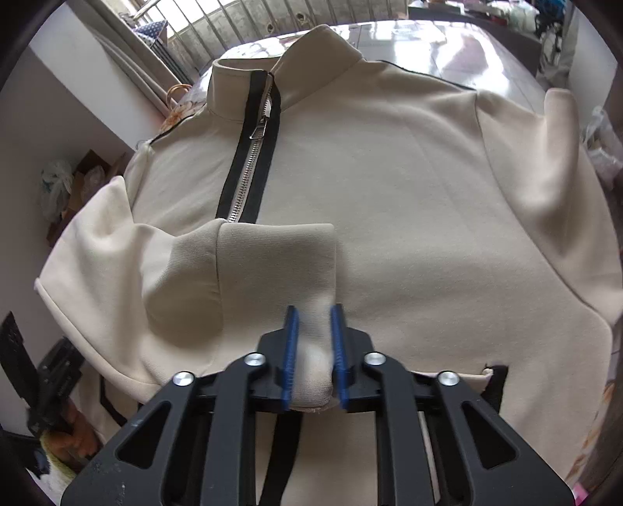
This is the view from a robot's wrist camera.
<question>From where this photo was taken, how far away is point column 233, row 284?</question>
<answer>About 12.9 cm</answer>
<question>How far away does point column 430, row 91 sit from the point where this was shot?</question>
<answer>About 15.4 cm</answer>
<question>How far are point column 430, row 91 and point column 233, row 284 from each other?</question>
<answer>About 21.6 cm</answer>
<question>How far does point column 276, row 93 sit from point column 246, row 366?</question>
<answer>About 22.9 cm</answer>
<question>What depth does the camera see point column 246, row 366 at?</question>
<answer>About 7.4 cm</answer>
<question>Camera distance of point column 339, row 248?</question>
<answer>About 13.2 cm</answer>
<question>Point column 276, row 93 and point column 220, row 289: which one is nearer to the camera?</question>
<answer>Point column 220, row 289</answer>
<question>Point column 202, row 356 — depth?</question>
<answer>About 12.8 cm</answer>
